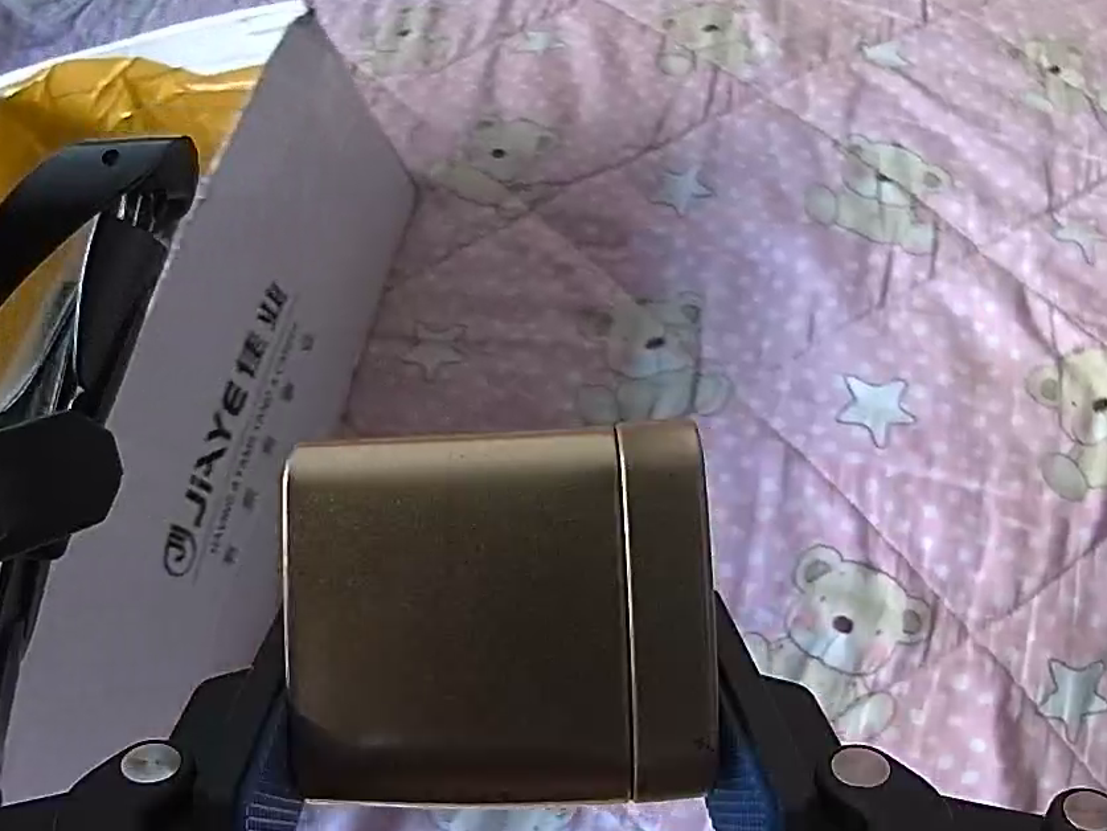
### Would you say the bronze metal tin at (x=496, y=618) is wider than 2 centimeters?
yes

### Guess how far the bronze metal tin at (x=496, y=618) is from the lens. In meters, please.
roughly 0.091 meters

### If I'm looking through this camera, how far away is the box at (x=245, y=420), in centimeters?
roughly 27.2 centimeters

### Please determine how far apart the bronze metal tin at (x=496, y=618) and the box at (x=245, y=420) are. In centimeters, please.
roughly 20.1 centimeters

